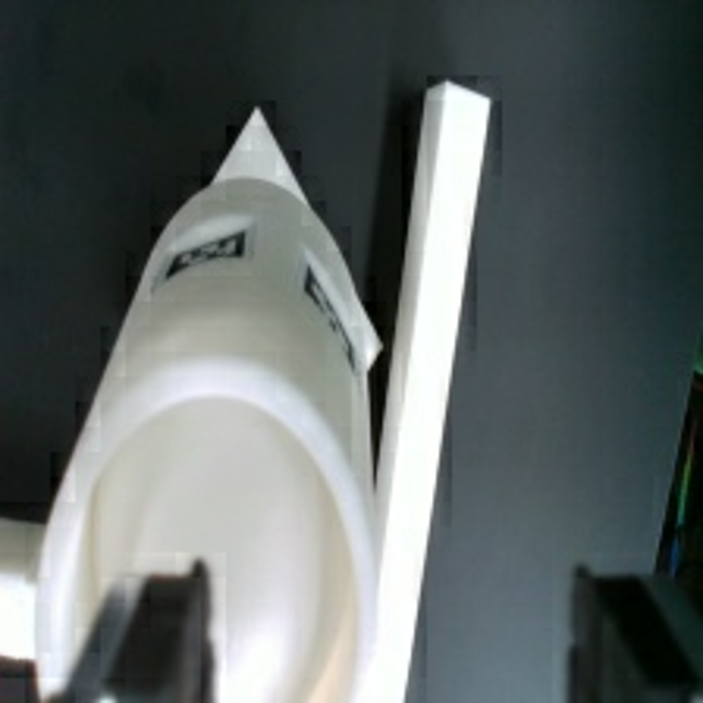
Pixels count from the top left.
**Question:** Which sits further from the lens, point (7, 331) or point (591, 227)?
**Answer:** Point (591, 227).

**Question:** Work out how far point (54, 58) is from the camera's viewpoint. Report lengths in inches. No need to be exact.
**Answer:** Approximately 8 in.

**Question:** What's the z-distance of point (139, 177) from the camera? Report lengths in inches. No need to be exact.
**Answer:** Approximately 9 in.

